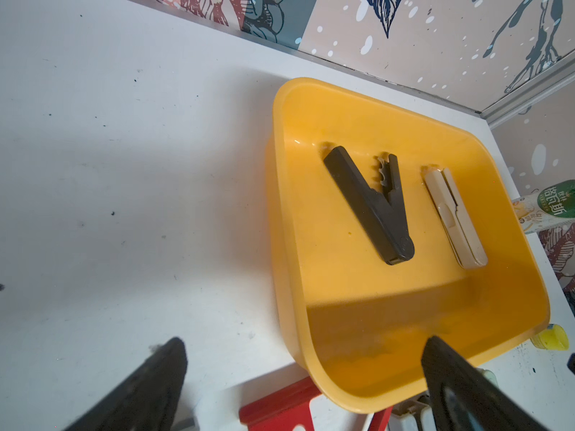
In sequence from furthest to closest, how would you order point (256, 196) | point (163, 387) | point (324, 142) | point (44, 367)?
point (324, 142), point (256, 196), point (44, 367), point (163, 387)

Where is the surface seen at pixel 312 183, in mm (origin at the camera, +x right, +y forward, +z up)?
(29, 267, 33)

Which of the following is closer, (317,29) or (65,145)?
(65,145)

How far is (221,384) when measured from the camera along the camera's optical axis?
181mm

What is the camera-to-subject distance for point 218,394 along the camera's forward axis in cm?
17.9

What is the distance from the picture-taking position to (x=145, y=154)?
0.691ft

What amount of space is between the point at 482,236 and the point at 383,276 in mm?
197

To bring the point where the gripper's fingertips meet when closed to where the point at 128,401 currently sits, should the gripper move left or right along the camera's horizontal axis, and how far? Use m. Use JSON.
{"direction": "left", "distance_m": 0.050}

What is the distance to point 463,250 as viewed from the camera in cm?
32.2

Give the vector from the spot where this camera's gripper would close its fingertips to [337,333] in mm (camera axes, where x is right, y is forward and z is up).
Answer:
(41, 129, -55)

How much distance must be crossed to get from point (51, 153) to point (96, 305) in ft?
0.353

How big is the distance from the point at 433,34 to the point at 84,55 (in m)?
0.485

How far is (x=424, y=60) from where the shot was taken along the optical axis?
0.434 metres

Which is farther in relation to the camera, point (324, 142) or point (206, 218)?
point (324, 142)

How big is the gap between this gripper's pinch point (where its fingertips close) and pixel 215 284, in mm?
123

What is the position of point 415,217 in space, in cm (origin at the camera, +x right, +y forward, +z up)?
(17.9, 32.4, -0.2)

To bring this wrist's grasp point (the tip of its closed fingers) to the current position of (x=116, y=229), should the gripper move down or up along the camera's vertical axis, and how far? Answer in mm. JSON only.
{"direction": "up", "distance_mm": 39}

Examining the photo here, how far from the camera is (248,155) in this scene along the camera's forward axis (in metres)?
0.252

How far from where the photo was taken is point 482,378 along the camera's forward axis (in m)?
0.068

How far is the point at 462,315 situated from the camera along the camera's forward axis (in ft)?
0.967

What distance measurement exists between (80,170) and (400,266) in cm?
31.7

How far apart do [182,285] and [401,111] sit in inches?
10.90

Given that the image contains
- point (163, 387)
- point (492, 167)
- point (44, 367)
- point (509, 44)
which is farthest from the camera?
point (509, 44)

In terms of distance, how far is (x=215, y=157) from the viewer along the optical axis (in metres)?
0.236

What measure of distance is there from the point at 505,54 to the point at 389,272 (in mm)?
512

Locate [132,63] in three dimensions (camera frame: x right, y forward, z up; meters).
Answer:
(-0.144, 0.232, 0.133)

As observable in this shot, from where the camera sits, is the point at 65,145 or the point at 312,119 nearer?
the point at 65,145
